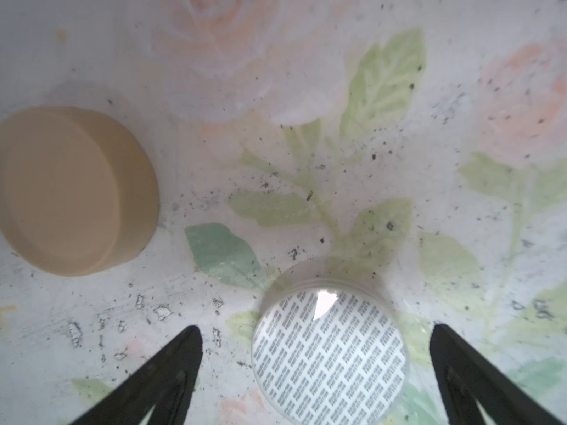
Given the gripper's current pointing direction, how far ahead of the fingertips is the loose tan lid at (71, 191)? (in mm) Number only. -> 48
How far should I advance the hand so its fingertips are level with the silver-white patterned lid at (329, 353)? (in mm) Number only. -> 18
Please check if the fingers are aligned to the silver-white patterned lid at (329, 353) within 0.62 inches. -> No.
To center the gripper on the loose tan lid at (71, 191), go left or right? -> left
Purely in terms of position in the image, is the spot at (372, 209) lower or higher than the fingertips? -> Higher.
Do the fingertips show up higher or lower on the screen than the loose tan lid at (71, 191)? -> Lower.
